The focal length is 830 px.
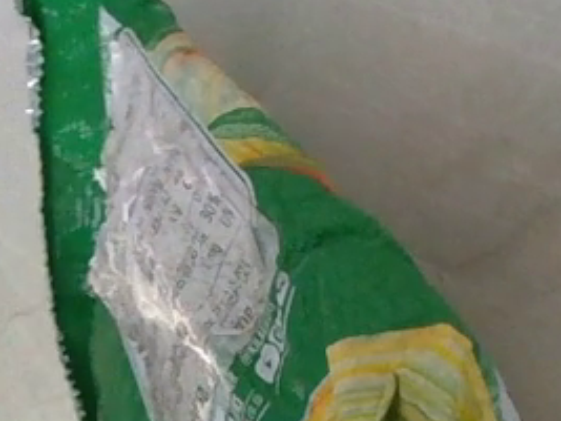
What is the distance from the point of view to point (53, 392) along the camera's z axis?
0.830 feet

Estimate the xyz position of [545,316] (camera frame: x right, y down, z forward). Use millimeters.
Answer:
(47, 19, 141)

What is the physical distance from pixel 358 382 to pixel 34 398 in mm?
200

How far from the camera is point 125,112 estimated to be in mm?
142

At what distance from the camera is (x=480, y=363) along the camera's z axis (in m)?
0.086

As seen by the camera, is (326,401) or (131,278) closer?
(326,401)

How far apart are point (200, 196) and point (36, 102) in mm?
50

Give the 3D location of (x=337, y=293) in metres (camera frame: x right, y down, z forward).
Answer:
(0.007, 0.010, 0.095)

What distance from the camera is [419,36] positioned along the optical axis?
0.145 meters

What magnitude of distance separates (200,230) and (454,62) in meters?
0.054

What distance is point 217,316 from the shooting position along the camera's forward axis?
11.7cm

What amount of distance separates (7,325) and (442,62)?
0.172m

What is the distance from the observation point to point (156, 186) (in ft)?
0.435

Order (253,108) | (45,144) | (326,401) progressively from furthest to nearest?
(45,144)
(253,108)
(326,401)

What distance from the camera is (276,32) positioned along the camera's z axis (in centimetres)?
16.6

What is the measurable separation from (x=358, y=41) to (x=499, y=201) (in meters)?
0.040

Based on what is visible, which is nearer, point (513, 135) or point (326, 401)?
point (326, 401)

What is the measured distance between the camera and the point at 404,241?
0.157 metres

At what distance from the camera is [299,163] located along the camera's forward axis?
4.52 inches

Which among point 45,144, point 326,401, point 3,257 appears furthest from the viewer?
point 3,257

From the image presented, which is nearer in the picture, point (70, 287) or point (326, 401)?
point (326, 401)

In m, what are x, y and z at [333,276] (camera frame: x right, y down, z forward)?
(0.006, 0.008, 0.096)
